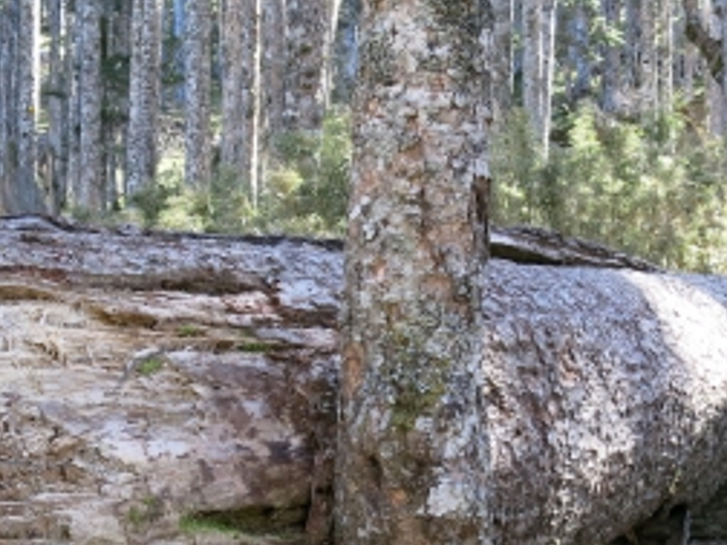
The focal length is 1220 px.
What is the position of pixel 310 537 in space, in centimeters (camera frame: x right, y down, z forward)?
(-14, 72, 331)

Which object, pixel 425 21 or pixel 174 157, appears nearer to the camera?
pixel 425 21

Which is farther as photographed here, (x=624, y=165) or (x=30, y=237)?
(x=624, y=165)

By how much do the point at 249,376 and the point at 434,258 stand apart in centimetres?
64

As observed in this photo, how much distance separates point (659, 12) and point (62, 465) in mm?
28467

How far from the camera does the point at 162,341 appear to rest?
10.9 ft

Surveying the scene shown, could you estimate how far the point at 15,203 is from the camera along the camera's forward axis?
1752 cm

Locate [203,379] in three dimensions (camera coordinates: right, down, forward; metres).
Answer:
(-0.42, 0.28, 3.29)

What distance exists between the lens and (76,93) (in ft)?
84.7

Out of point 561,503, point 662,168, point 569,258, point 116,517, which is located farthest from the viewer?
point 662,168

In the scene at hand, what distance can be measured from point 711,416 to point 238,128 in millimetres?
14240

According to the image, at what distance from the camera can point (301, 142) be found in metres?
10.4

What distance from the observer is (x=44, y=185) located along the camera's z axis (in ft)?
72.5

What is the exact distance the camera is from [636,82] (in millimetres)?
31450

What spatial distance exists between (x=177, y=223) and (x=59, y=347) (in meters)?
8.70

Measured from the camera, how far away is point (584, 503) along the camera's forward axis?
14.7 feet

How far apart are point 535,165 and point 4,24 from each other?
104 feet

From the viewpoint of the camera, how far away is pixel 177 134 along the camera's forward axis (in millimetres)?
35707

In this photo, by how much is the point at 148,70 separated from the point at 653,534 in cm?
1395

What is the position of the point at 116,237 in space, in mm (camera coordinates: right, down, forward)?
(-756, -106, 3811)

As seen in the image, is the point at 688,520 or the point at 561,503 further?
the point at 688,520

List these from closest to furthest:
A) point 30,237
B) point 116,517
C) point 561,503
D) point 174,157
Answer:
point 116,517, point 30,237, point 561,503, point 174,157

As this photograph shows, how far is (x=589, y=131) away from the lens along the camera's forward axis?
10353 mm
